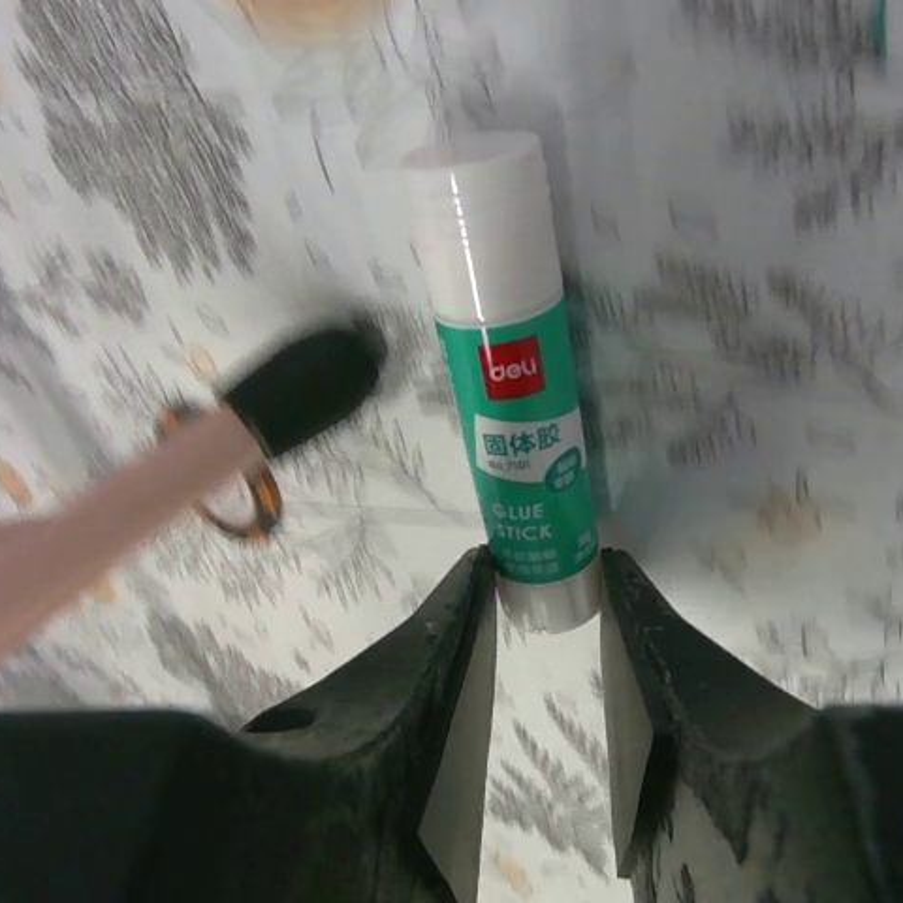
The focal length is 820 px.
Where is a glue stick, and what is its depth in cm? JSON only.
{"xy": [476, 177], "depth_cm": 10.8}
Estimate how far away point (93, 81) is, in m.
0.151
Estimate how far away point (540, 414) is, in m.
0.125
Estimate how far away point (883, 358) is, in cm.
10.7
